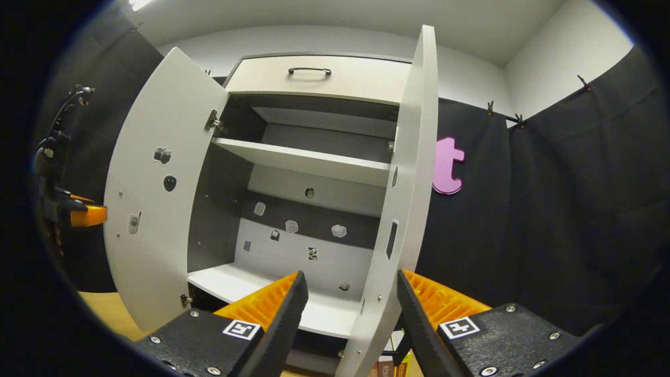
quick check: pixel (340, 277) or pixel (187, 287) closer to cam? Pixel (187, 287), it seems.
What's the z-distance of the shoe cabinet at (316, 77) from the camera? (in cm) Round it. It's about 48 cm away.
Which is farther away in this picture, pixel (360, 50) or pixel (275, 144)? It would be pixel (360, 50).
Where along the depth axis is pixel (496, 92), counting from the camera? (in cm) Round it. It's 142 cm away.
